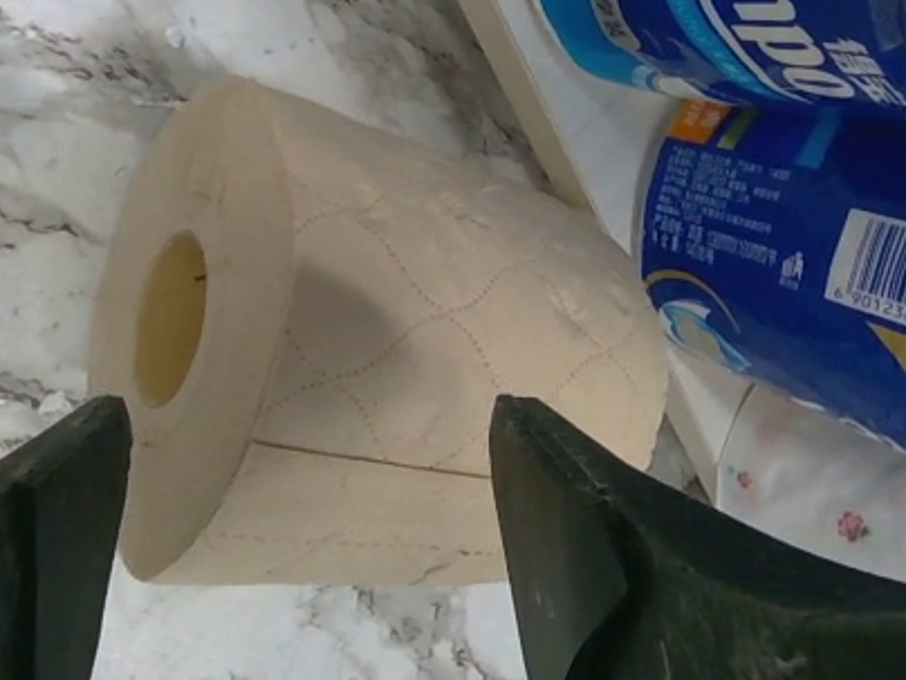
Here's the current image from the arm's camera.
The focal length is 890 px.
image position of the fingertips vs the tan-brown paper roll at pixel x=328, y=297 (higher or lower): lower
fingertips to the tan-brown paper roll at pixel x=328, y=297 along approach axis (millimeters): 24
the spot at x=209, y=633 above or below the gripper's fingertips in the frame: below
